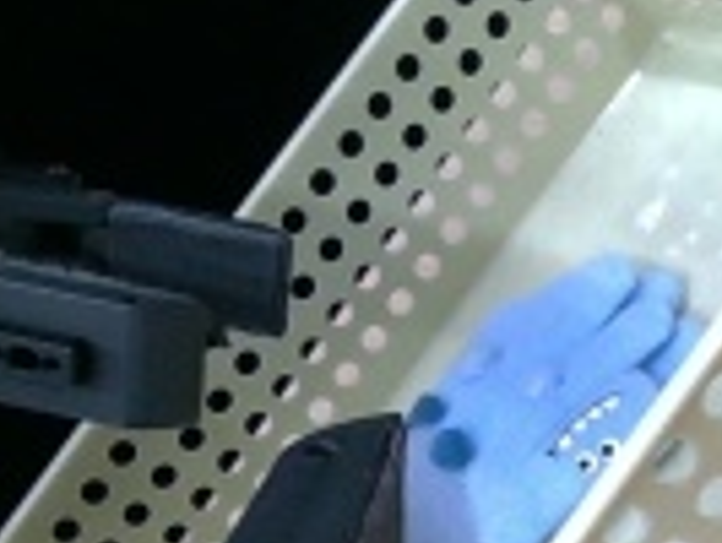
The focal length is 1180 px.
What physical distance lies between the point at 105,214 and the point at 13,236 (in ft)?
0.068

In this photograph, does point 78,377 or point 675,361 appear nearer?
point 78,377

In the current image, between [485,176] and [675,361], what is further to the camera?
[485,176]

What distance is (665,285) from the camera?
32.7 cm

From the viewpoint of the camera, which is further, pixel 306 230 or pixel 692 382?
pixel 306 230

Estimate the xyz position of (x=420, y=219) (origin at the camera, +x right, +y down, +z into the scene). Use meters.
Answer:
(0.021, -0.017, 0.397)

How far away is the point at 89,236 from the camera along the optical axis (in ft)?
0.898

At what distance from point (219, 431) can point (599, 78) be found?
0.174 m

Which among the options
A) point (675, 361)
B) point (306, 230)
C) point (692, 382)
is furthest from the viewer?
point (306, 230)

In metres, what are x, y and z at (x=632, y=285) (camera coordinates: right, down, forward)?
(0.077, 0.004, 0.328)

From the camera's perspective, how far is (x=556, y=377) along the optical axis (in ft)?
1.039

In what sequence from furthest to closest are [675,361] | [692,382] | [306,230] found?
[306,230] > [675,361] > [692,382]

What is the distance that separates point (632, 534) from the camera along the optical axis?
20.6cm

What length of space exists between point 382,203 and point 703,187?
103mm

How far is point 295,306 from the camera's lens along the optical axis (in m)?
0.388

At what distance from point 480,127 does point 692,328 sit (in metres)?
0.119

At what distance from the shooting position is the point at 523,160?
405mm

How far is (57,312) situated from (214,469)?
7.28 inches

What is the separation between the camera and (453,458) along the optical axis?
32.9 cm

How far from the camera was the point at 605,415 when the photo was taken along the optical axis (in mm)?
298

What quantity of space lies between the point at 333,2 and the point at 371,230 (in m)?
0.519

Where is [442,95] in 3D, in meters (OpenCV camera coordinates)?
(0.029, -0.059, 0.409)

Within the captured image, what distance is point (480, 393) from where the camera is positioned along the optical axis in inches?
13.13
